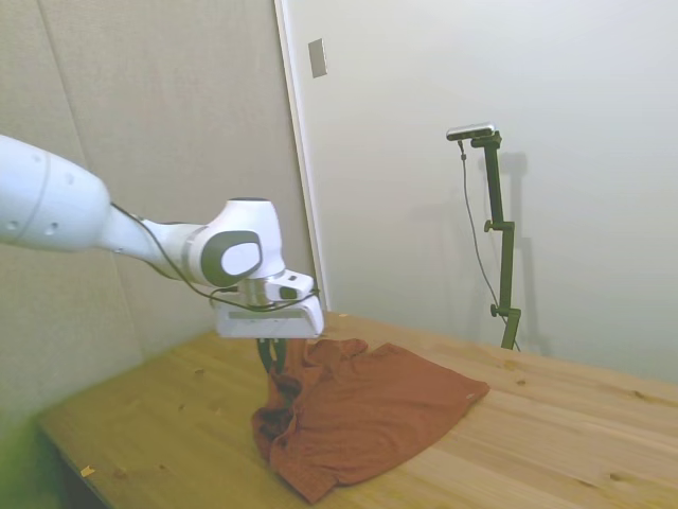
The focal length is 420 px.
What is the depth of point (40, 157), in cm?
48.1
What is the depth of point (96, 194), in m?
0.481
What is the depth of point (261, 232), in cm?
69.1
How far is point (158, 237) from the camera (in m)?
0.674
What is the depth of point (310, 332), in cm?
74.6
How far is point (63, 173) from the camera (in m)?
0.452
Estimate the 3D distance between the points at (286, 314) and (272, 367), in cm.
12.1
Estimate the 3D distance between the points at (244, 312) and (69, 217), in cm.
36.1
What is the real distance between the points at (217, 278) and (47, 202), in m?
0.244
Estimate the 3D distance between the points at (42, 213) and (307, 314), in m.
0.416
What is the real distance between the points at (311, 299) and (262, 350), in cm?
14.4
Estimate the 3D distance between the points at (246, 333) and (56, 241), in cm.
37.6
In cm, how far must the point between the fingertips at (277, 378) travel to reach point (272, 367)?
2.9
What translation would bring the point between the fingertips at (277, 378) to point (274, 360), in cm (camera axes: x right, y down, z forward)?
0.0, -4.1, -2.4
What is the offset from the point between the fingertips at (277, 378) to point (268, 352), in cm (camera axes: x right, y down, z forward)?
-1.2, -5.5, -2.7
